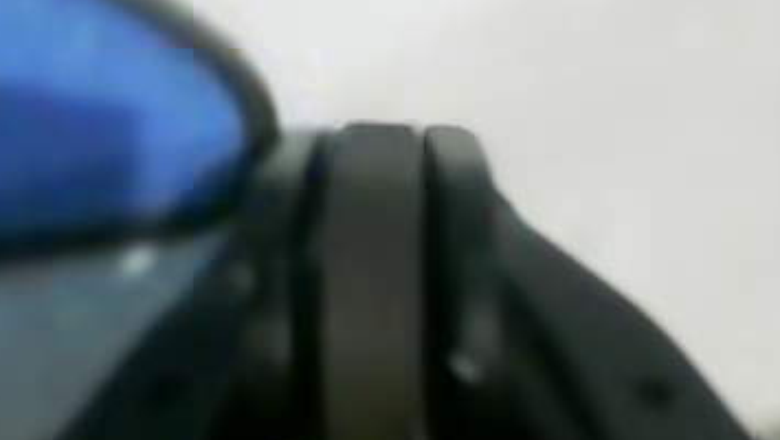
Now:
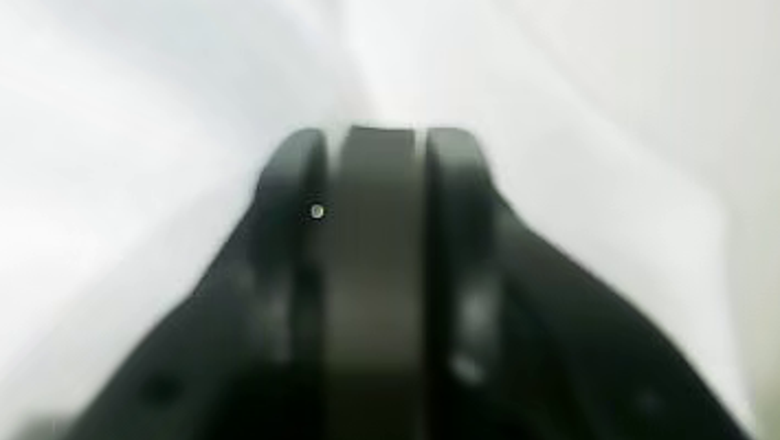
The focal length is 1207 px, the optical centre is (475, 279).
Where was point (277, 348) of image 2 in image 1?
on the gripper
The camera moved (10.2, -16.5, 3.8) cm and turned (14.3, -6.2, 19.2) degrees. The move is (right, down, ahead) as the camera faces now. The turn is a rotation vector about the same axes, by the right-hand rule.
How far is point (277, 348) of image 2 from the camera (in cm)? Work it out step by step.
Same point in image 1: it moves with the camera, so can't triangulate
Depth by eye ≈ 9.3 cm
